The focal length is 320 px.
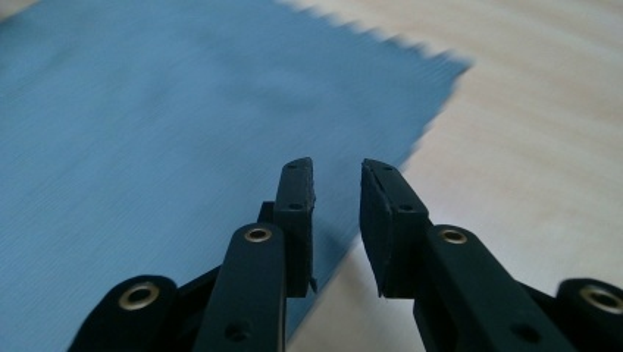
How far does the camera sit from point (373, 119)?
0.505 ft

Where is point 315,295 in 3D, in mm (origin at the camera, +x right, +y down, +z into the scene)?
(2, 44, 116)

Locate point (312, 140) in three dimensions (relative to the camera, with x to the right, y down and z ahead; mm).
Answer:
(1, -17, 148)

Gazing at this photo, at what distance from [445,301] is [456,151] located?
10.2cm

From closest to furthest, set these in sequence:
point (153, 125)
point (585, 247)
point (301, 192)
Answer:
point (301, 192), point (585, 247), point (153, 125)

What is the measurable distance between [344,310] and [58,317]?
102 mm

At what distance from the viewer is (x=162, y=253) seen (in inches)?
4.86

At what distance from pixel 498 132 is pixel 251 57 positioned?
5.16 inches

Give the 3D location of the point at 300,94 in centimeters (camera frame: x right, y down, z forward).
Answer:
(-0.5, -4.1, 16.2)

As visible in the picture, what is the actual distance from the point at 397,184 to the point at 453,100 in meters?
0.097

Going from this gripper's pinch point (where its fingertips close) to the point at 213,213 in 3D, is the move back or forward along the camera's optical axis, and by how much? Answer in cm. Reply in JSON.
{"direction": "forward", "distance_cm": 1.9}

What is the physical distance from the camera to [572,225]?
0.421ft

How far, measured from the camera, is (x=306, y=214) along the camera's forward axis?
7.4 cm

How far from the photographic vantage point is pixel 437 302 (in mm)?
65

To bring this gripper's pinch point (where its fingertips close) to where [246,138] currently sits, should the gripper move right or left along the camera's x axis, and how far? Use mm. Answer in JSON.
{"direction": "left", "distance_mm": 39}

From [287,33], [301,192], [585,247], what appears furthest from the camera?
[287,33]

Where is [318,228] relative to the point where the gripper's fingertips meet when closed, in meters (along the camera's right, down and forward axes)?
(-0.006, 0.014, 0.016)

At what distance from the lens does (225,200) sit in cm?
13.4

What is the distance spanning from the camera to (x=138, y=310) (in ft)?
0.177

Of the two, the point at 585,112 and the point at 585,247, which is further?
the point at 585,112

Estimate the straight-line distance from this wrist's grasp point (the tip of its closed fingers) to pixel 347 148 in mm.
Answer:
39

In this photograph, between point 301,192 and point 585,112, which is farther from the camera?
point 585,112

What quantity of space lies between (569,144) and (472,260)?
127 millimetres

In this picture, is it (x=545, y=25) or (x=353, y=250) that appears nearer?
(x=353, y=250)

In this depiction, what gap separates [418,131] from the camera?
0.150 metres

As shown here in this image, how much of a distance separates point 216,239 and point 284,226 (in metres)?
0.061

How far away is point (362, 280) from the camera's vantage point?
0.118 meters
